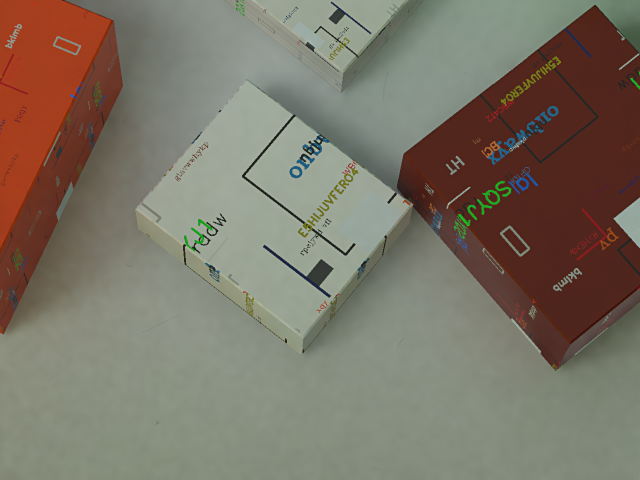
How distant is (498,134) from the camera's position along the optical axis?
37.17 inches

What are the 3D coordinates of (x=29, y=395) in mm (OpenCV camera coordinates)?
(-119, 64, 955)

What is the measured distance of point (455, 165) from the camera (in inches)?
37.00

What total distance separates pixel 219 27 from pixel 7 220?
15.7 centimetres

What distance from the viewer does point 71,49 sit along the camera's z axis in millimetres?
917

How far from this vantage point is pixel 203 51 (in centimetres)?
100.0

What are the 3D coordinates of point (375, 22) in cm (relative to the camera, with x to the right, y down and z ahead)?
(2.3, -9.2, 97.8)

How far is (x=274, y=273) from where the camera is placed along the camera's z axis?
94.2 centimetres

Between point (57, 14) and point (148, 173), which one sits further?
point (148, 173)

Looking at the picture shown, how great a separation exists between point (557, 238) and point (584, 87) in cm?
6.6

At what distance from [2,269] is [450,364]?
0.627 feet

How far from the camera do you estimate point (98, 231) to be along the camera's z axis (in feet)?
3.20

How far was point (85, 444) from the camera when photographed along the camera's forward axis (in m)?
0.95

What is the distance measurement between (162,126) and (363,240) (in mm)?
107

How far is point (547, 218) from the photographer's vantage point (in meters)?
0.94

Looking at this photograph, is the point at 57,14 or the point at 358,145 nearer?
the point at 57,14

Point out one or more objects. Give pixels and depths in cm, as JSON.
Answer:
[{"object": "box", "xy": [544, 187], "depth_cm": 93.8}]
